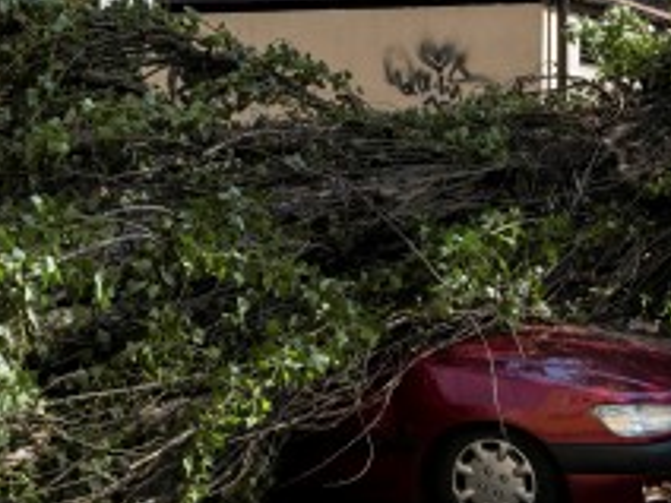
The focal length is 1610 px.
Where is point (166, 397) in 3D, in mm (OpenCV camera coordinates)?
(-705, 605, 6658)

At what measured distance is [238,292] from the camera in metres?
7.07

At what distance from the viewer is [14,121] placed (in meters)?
8.04

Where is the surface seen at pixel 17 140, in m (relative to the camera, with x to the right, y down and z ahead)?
(-1.54, -0.54, 7.72)

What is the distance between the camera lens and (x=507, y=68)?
1987 cm

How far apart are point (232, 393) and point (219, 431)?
0.16m

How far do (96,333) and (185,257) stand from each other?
0.52 metres

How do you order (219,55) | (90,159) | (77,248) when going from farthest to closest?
1. (219,55)
2. (90,159)
3. (77,248)

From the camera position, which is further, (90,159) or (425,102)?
(425,102)

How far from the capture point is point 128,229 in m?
7.02

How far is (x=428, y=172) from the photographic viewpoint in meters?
8.64

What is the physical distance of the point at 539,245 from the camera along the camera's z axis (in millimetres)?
8196

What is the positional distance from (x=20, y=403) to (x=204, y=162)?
2.27m

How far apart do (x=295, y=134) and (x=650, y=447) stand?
2620 millimetres

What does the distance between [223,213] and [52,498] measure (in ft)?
5.15

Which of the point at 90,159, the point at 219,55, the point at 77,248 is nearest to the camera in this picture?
the point at 77,248

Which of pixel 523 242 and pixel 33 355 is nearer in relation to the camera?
pixel 33 355

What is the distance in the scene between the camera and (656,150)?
9.42 metres

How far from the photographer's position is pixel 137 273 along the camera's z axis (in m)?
6.93

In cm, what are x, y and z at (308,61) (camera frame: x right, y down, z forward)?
(-16, -112, 943)

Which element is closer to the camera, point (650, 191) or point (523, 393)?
point (523, 393)

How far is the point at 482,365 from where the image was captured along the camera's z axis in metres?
7.51

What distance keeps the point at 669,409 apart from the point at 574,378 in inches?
17.8
